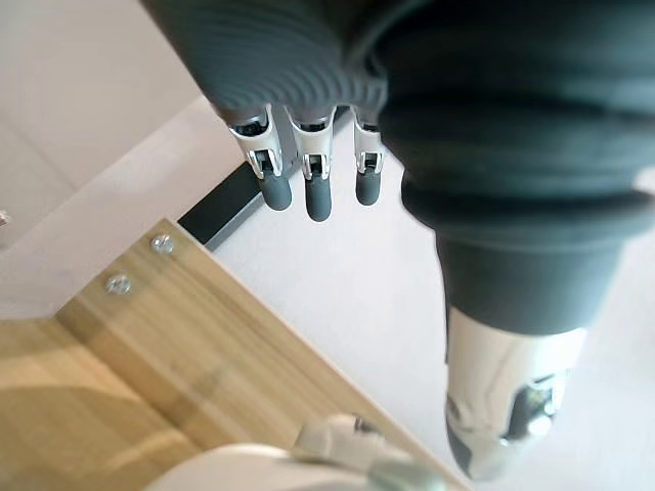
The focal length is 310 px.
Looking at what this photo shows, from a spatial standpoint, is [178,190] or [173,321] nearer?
[173,321]

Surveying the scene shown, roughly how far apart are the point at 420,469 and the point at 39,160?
281 mm

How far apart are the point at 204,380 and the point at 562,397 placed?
0.796 ft

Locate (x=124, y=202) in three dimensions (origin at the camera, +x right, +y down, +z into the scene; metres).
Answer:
(-0.114, -0.028, 0.166)

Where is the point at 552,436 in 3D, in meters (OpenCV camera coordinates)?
(0.149, 0.126, 0.213)

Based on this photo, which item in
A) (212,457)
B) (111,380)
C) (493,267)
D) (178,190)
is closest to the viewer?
(493,267)

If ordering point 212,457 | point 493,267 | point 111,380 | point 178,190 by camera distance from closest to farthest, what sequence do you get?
point 493,267, point 212,457, point 111,380, point 178,190

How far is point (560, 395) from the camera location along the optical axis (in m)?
0.223

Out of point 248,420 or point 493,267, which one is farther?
point 248,420

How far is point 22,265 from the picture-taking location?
147 mm

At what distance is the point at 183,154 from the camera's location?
0.183m

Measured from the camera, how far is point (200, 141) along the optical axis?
189 mm

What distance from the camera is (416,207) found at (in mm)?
64

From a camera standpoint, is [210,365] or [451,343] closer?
[451,343]

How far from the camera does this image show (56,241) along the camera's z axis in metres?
0.153

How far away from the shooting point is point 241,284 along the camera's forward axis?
14.7 centimetres

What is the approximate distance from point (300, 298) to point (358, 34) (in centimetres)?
15.5

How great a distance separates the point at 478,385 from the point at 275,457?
0.288 ft

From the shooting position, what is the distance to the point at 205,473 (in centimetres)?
8.3

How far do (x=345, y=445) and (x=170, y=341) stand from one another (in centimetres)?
8.7

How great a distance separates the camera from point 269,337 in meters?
0.143

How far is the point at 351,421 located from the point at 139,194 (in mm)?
161

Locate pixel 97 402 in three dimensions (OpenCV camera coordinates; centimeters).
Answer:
(-9.5, 5.9, 12.2)
